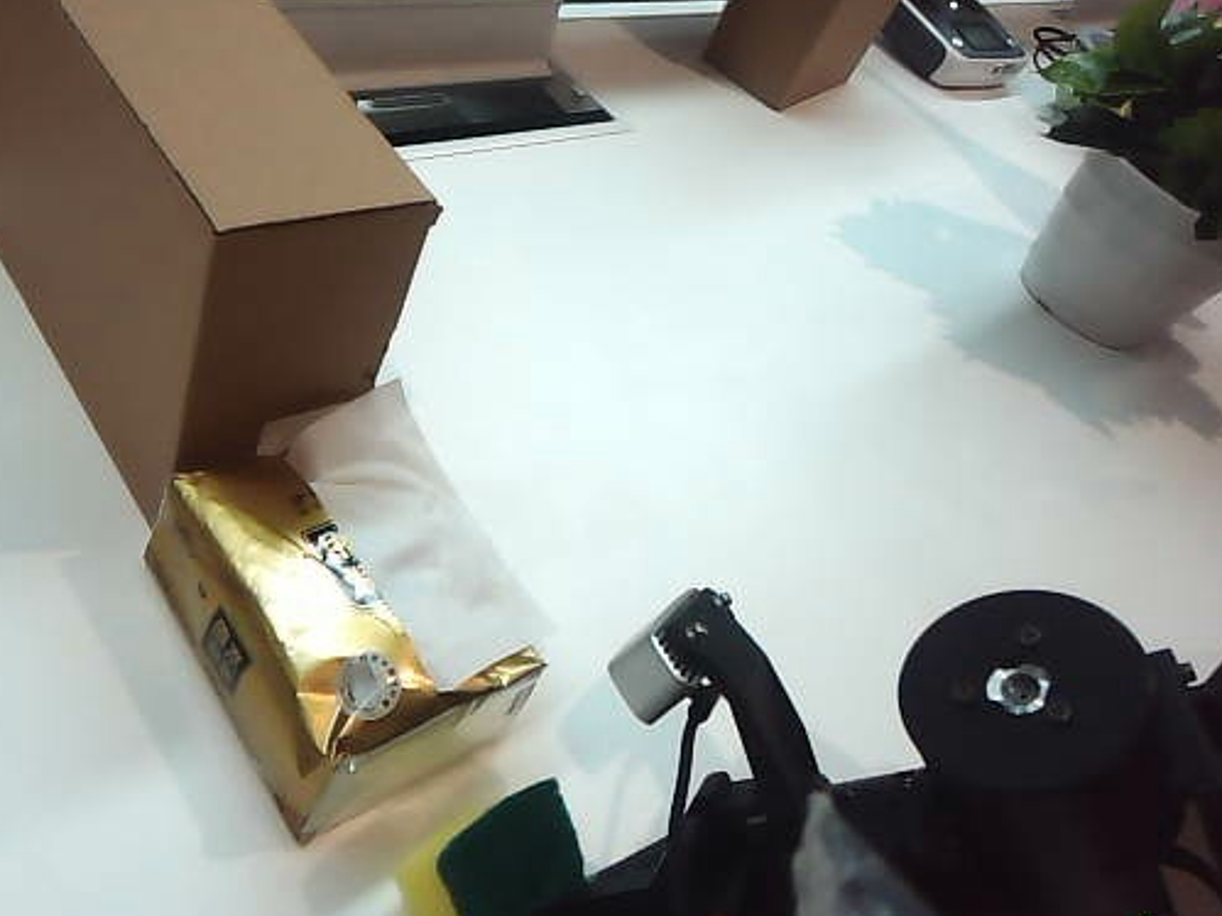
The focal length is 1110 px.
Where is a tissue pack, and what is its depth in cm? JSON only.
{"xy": [341, 713], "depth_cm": 38.3}
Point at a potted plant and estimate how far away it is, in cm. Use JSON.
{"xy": [1135, 243], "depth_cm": 83.4}
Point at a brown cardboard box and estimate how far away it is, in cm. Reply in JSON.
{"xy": [204, 229], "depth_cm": 36.3}
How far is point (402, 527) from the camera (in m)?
0.442
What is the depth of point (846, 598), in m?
0.597
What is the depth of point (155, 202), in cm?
38.9
